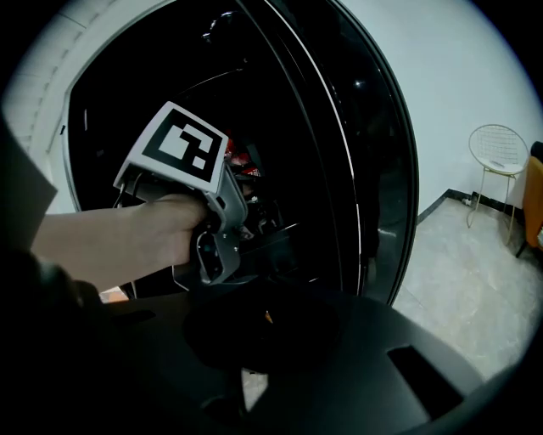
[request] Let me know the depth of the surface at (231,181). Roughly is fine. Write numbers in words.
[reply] twelve centimetres
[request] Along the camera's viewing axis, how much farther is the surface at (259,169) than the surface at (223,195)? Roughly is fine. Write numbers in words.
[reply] twenty-three centimetres
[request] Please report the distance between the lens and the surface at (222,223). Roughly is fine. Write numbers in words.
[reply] twelve centimetres
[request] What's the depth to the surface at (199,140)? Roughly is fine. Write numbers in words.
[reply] eleven centimetres
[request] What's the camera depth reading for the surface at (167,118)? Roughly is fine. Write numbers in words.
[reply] nine centimetres
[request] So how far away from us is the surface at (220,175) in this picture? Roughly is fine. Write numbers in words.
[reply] twelve centimetres
